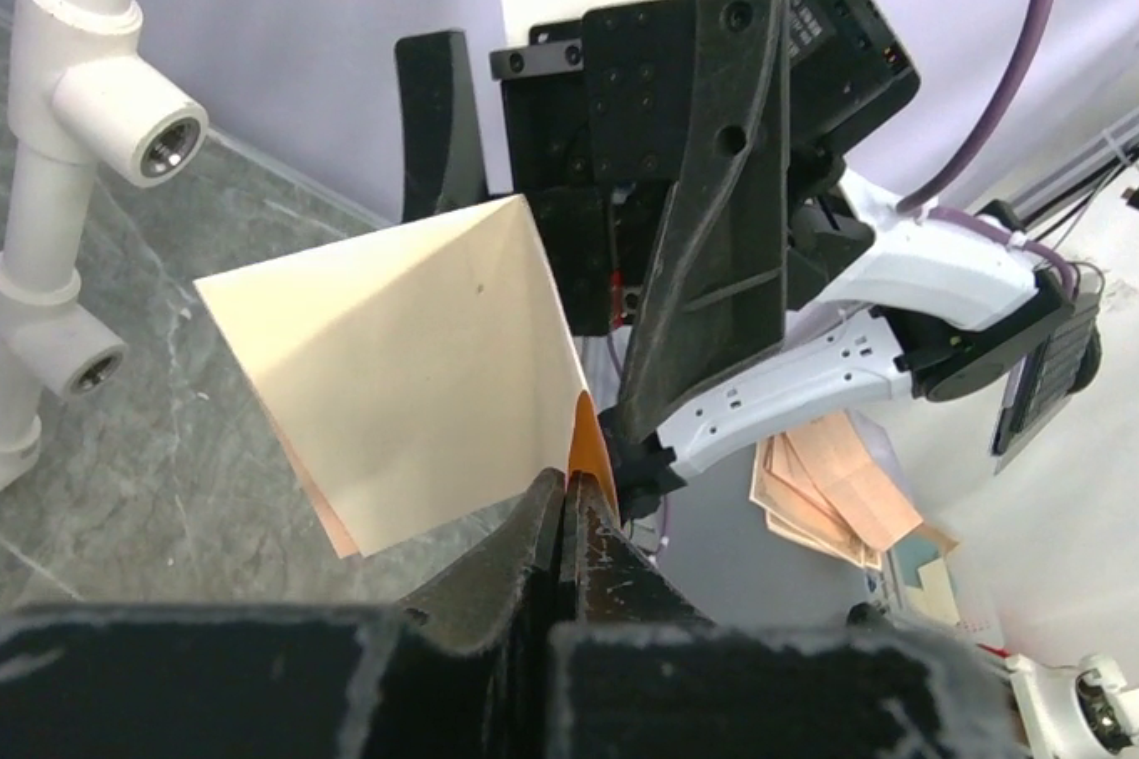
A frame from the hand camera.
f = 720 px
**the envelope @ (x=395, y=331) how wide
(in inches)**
About 2.9 in across.

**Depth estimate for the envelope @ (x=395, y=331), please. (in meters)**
The depth is 0.168 m.

